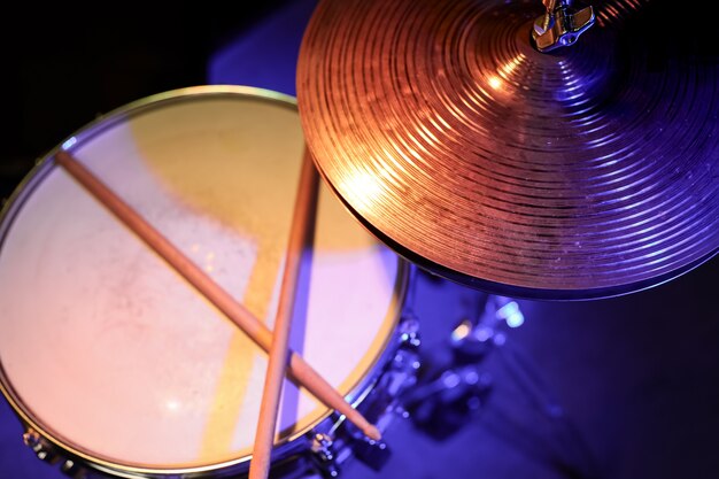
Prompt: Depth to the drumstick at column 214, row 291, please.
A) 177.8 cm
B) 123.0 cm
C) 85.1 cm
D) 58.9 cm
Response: C

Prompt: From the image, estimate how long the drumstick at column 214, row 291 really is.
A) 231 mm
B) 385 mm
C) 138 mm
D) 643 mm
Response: B

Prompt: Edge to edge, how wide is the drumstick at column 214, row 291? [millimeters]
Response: 15 mm

